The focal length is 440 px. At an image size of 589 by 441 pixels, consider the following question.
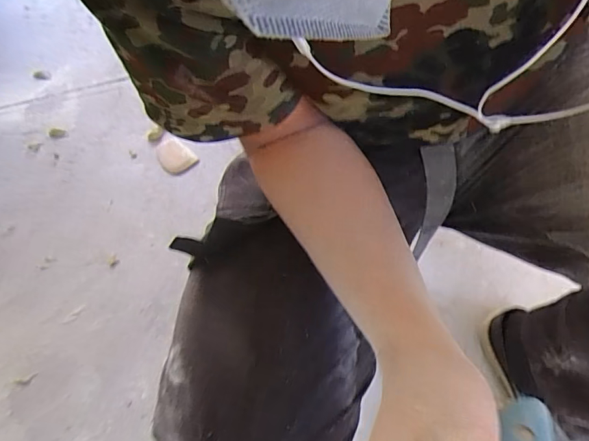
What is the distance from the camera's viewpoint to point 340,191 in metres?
0.33

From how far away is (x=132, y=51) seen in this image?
1.036 feet

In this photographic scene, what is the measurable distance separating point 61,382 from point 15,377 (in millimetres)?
72

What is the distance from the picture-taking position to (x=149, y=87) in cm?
33.9

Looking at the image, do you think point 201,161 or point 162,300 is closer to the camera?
point 162,300

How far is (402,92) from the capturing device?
0.28 m

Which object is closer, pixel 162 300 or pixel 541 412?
pixel 541 412

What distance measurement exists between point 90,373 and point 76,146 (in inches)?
21.96

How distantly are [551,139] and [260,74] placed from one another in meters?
0.25

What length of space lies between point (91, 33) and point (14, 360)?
1.01 metres

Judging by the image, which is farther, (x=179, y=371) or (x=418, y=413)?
(x=179, y=371)

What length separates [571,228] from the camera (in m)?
0.33

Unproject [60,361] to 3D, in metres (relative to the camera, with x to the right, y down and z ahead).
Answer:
(-0.362, 0.219, 0.684)

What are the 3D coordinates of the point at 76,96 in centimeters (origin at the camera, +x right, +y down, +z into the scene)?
(-56.0, -31.9, 113.3)

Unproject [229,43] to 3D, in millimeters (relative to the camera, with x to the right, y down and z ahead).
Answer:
(-43, -117, 291)

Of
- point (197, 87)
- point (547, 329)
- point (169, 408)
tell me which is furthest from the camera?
point (547, 329)

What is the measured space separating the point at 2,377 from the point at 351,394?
594mm

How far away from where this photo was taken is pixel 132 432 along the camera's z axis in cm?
63.0

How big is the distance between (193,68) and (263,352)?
22.2 centimetres

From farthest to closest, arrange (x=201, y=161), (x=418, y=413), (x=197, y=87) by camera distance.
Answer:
(x=201, y=161), (x=197, y=87), (x=418, y=413)

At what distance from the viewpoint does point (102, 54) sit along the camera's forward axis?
1253 mm

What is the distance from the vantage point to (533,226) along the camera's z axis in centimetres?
36.6

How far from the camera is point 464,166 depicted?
16.87 inches
